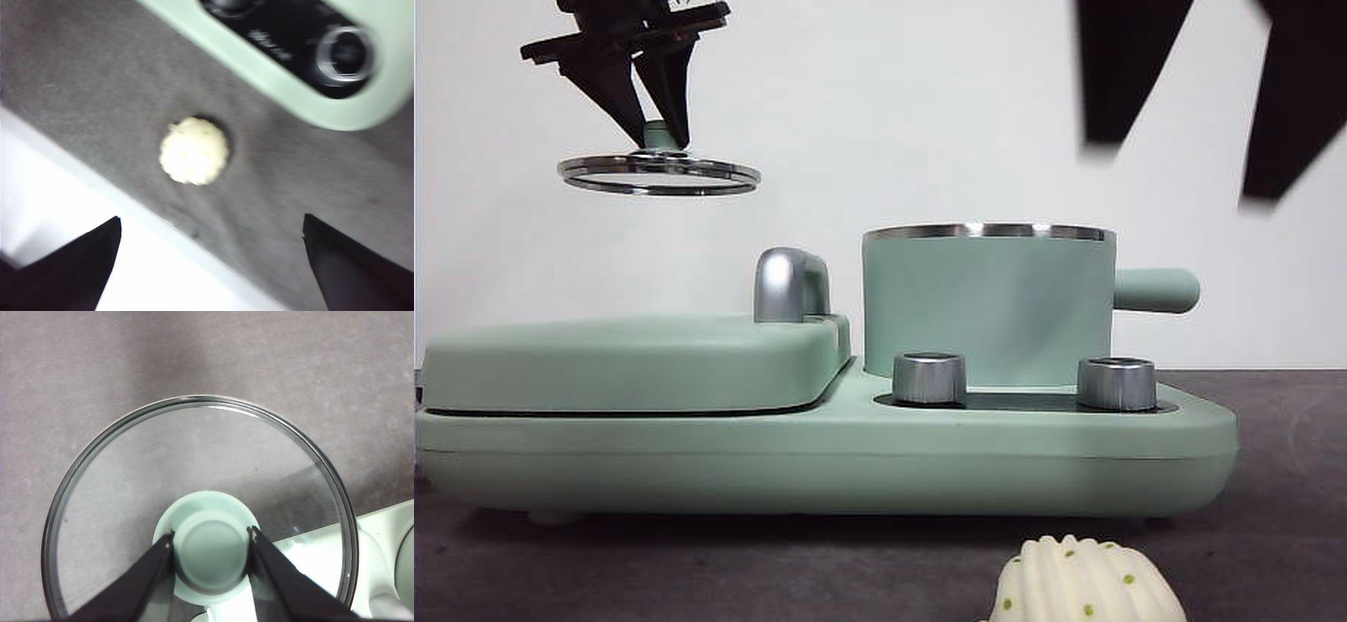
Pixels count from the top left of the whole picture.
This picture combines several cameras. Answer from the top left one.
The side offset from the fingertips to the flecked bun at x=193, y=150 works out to 1.5 cm left.
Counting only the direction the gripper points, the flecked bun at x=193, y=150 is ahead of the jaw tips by 11.3 cm.
